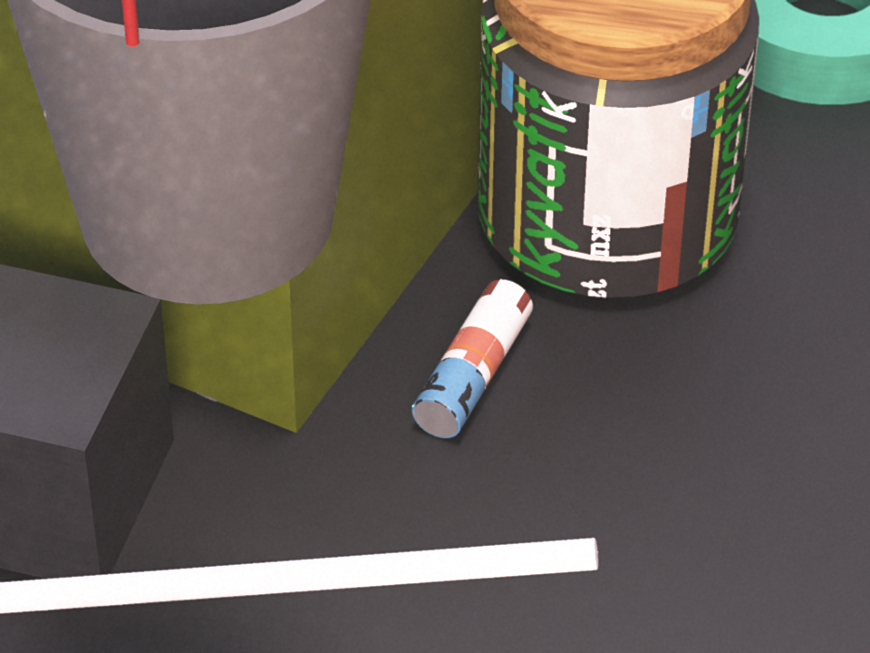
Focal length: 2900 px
Operator: How far does the camera sit from point (269, 206)? (in meters) Roughly is fine.
Robot: 0.58 m
Operator: How far does the camera sit from point (351, 143)? (in meters) Roughly is fine.
Robot: 0.75 m
Operator: How far does the camera sit from the battery located at (472, 359)? (in meters) Roughly is fine.
Robot: 0.78 m
Operator: How far does the camera sit from point (825, 73)? (in meters) Roughly is fine.
Robot: 0.87 m
Operator: How far does the camera sit from point (3, 62)? (in meters) Roughly is fine.
Robot: 0.74 m
Operator: How far does the camera sit from point (198, 638)? (in meters) Roughly is fine.
Robot: 0.73 m
Operator: What depth does the camera see point (557, 204) at? (in meters) Roughly is fine.
Robot: 0.79 m
Operator: How distant is point (3, 62) from the battery located at (472, 359)? (in meters) Roughly is fine.
Robot: 0.15 m
